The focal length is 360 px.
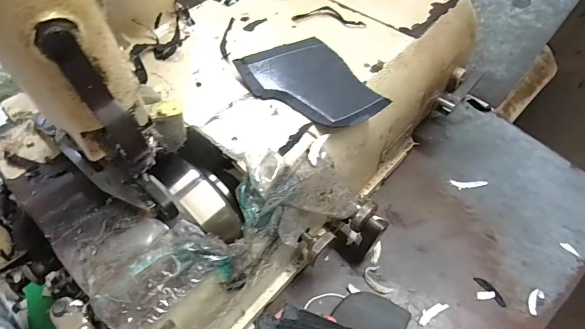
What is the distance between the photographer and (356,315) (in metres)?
0.338

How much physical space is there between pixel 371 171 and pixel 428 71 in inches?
4.66

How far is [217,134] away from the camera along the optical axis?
29.1cm

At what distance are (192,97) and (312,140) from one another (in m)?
0.111

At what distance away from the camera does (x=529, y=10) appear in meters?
0.459

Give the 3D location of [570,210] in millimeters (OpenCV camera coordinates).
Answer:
(301, 50, 395)

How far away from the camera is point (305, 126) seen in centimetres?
29.6

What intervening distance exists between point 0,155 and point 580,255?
53.5 cm

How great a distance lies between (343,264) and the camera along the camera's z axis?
0.373 m

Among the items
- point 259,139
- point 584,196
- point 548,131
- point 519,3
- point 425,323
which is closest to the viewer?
point 259,139

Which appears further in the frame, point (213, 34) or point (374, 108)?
point (213, 34)

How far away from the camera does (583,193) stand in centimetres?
40.5

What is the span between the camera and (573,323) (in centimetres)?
80.6

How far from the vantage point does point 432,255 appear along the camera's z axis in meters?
0.375

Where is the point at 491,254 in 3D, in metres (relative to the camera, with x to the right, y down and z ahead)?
(0.205, 0.093, 0.375)

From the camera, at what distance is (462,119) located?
0.475 meters

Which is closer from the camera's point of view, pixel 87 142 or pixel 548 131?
pixel 87 142

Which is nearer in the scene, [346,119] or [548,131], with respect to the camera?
[346,119]

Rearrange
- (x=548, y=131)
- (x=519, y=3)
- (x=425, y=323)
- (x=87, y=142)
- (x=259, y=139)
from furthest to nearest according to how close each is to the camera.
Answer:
(x=548, y=131) > (x=519, y=3) > (x=425, y=323) > (x=259, y=139) > (x=87, y=142)

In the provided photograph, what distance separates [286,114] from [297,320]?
6.41 inches

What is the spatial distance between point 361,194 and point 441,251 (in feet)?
0.326

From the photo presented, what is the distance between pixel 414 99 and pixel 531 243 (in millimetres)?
194

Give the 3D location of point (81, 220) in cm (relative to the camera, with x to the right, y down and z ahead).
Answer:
(-14.6, 3.9, 25.3)
